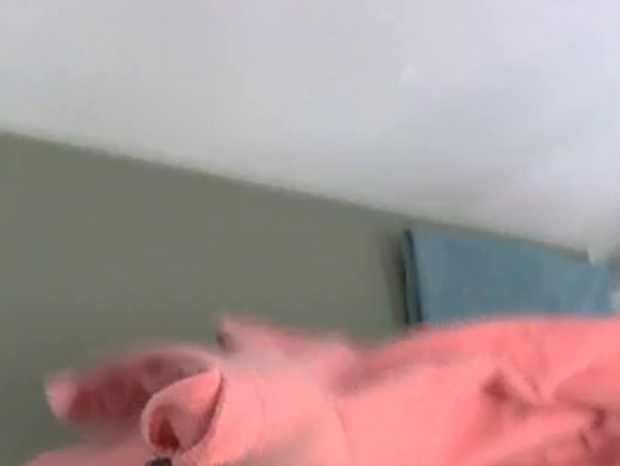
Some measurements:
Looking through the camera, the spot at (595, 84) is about 84.4 cm away.
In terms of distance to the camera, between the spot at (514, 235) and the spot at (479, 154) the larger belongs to the spot at (514, 235).
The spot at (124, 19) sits 67.8 cm from the camera.
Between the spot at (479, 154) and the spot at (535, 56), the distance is 12.7 cm.
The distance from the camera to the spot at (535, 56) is 79.8 cm.
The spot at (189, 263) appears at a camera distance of 76.9 cm.
